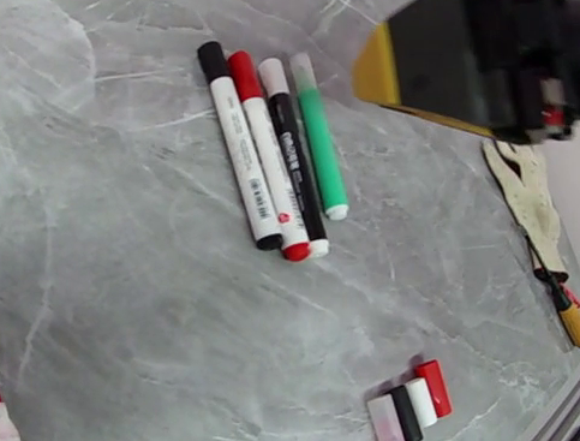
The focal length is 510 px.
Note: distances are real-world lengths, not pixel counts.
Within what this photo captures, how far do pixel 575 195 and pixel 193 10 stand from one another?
545 millimetres

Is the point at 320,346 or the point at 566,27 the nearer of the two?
the point at 566,27

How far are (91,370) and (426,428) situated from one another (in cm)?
22.1

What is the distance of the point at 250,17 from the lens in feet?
1.230

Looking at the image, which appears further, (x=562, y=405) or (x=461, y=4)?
(x=562, y=405)

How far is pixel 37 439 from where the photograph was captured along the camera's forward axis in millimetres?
183

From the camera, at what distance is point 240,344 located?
261mm

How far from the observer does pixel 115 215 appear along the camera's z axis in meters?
0.249

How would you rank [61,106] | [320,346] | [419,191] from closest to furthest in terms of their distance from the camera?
[61,106] < [320,346] < [419,191]

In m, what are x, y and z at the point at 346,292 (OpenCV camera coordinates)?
(0.036, 0.045, 0.317)

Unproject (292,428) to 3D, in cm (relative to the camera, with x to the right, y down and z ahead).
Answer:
(0.2, 11.2, 25.7)

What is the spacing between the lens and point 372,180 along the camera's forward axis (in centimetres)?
37.5

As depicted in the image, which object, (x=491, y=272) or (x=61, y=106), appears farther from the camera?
(x=491, y=272)

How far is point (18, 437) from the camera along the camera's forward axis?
171mm

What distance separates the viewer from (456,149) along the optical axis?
47.3 centimetres

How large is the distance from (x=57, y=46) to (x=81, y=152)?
0.076 meters

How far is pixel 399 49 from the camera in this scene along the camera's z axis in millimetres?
195

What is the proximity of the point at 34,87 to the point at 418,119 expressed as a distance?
0.331 m

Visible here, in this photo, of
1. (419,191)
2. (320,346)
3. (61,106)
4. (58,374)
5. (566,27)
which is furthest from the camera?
(419,191)

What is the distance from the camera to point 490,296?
41.2cm

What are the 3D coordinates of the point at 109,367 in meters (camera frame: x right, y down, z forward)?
(-0.083, 0.067, 0.217)

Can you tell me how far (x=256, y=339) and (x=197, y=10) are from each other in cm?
23.8

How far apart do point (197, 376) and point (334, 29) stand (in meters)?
0.329
